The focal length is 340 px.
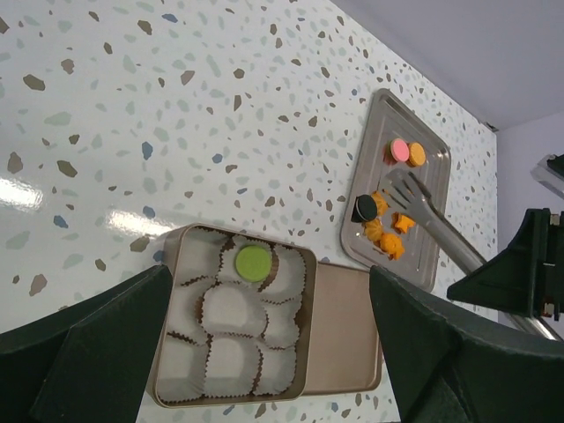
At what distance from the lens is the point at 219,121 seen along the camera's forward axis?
0.460 meters

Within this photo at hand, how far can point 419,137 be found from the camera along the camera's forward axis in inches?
28.43

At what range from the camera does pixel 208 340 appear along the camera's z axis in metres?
0.386

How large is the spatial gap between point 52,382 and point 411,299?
0.092 meters

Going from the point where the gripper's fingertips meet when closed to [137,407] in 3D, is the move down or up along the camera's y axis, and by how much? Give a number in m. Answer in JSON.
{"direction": "down", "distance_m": 0.041}

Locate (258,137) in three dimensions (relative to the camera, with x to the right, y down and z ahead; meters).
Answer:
(-0.042, -0.109, 0.493)

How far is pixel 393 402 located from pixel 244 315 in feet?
1.118

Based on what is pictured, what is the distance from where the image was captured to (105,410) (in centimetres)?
9.4

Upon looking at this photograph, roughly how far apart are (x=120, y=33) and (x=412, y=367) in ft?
1.510

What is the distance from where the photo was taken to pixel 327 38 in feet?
1.983

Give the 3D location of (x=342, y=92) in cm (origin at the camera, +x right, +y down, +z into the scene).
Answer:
(9.7, -21.6, 60.6)

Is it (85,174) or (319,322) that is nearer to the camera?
(85,174)

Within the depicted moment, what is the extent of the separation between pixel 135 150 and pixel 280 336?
28.7cm

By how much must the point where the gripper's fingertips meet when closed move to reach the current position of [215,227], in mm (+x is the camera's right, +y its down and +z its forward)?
(-71, -10, 229)

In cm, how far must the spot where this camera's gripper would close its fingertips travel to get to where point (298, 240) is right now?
36.1

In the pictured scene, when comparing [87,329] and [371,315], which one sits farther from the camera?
[371,315]

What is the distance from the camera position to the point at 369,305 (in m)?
0.572

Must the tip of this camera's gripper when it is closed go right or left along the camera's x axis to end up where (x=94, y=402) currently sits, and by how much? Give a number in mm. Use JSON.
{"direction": "left", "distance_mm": 42}

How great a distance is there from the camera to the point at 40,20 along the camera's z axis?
1.169ft

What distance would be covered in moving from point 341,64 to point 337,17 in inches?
3.73

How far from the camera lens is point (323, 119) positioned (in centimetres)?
57.1

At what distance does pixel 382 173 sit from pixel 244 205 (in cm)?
29.9

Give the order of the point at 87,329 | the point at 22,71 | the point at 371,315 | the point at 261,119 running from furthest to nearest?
the point at 371,315, the point at 261,119, the point at 22,71, the point at 87,329

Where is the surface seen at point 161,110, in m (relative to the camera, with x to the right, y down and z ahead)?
(-0.154, -0.126, 0.417)

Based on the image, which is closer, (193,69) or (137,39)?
(137,39)

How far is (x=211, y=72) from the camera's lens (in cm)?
46.3

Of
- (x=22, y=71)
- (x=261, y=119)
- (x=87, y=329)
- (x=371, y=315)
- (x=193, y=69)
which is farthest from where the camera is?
(x=371, y=315)
